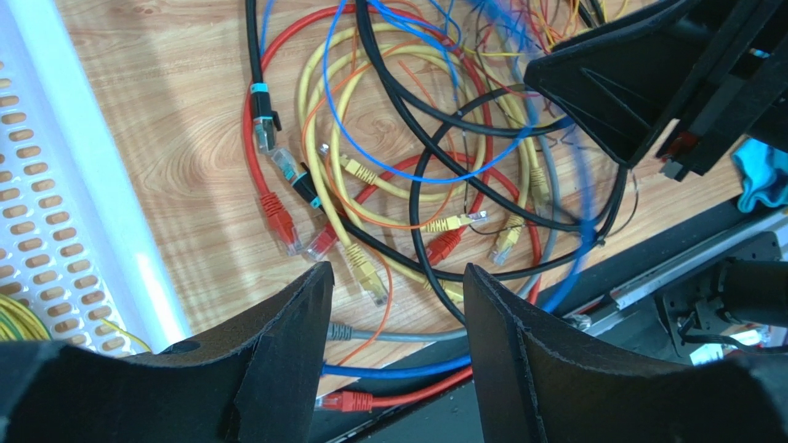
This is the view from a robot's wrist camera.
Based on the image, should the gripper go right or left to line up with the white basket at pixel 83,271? left
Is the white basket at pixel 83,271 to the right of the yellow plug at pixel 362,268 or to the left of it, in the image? left
